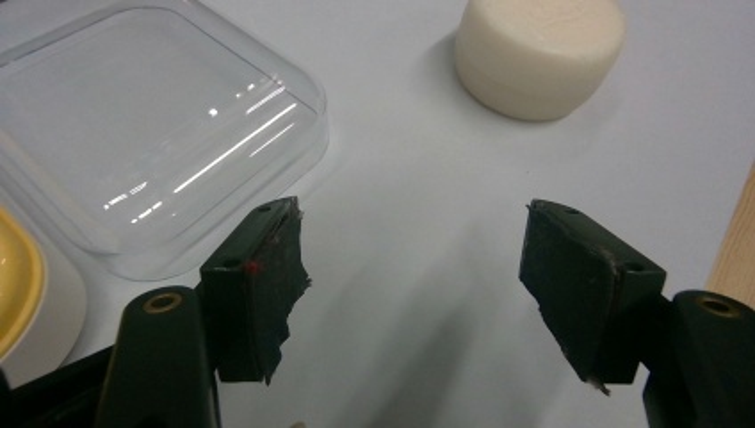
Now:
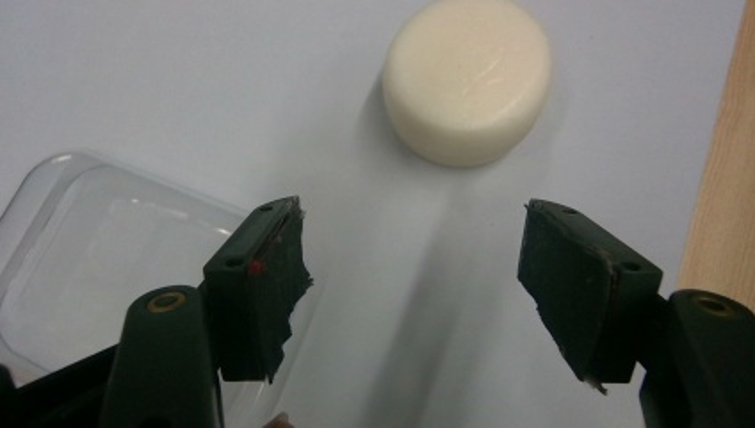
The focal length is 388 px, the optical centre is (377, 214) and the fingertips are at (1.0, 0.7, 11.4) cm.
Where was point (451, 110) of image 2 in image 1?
[529, 30]
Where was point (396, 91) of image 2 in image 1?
[480, 3]
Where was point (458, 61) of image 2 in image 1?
[545, 2]
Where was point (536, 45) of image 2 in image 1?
[618, 15]
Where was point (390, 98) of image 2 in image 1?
[469, 17]
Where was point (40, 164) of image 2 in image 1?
out of view
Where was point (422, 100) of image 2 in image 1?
[504, 15]
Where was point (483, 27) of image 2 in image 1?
out of view
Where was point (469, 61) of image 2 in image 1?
[552, 8]
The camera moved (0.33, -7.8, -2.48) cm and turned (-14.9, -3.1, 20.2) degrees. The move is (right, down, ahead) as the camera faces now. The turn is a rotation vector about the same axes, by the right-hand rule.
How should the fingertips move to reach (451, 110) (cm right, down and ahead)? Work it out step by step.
Same point in image 1: (529, 30)
Lens distortion: small
With the camera's turn undone = (529, 30) rotated by (14.9, 3.1, -20.2) degrees = (477, -178)
Disparity in y = -178 - 110 = -288 px
Pixels from centre = -178 - 214 = -392 px
Depth = (focal length * move down - pixels from centre * move ahead) / disparity = (388 * (-7.8) - (-392) * (-2.48)) / (-288) = (-3026.4 - 972.16) / (-288) = -3998.56 / (-288) = 13.9 cm
Right of the camera = (x - centre x) * depth / focal length = (451 - 377) * 13.9 / 388 = 2.7 cm
Down from the camera = (y - centre y) * depth / focal length = (110 - 214) * 13.9 / 388 = -3.7 cm
Offset = (right, down, depth) - fingertips = (2.7, -3.7, 13.9) - (1.0, 0.7, 11.4) = (1.7, -4.4, 2.5) cm
Between the fingers? no
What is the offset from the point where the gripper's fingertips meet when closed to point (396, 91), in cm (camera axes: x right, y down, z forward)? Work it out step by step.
Same point in image 1: (480, 3)
Lens distortion: small
With the camera's turn undone = (480, 3) rotated by (14.9, 3.1, -20.2) degrees = (409, -191)
Disparity in y = -191 - 91 = -282 px
Pixels from centre = -191 - 214 = -405 px
Depth = (focal length * move down - pixels from centre * move ahead) / disparity = (388 * (-7.8) - (-405) * (-2.48)) / (-282) = (-3026.4 - 1004.4) / (-282) = -4030.8 / (-282) = 14.3 cm
Right of the camera = (x - centre x) * depth / focal length = (396 - 377) * 14.3 / 388 = 0.7 cm
Down from the camera = (y - centre y) * depth / focal length = (91 - 214) * 14.3 / 388 = -4.5 cm
Offset = (right, down, depth) - fingertips = (0.7, -4.5, 14.3) - (1.0, 0.7, 11.4) = (-0.3, -5.2, 2.9) cm
Between the fingers? no
